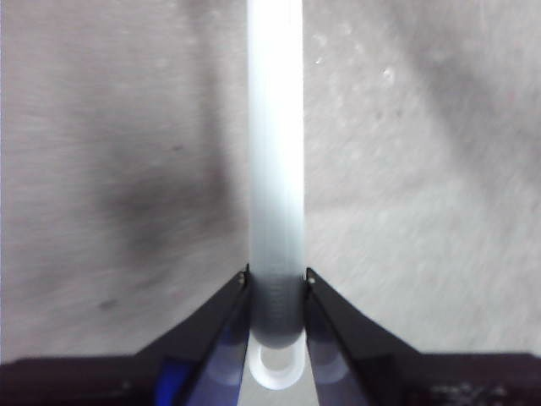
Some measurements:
point x=275, y=387 z distance from camera: 0.127 m.
point x=239, y=336 camera distance: 0.111 m.
farther one between point x=361, y=283 and point x=412, y=361: Point x=361, y=283.
point x=510, y=333 distance to camera: 0.325 m.
